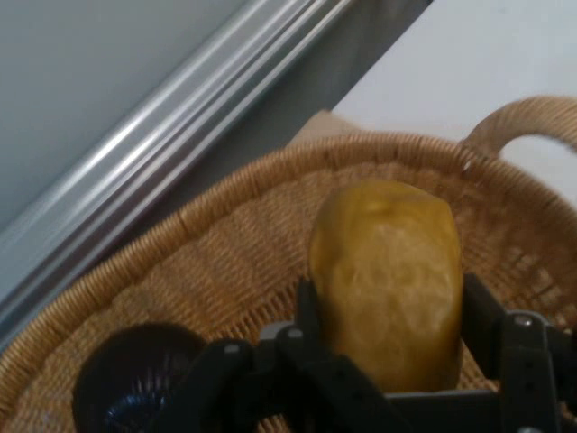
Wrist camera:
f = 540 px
* **the spot at (559, 181) vs the spot at (53, 286) closest:** spot at (559, 181)
* **the spot at (508, 45) vs the spot at (97, 334) nearer:** spot at (97, 334)
* **the spot at (407, 243) depth estimate (centimetres):** 16
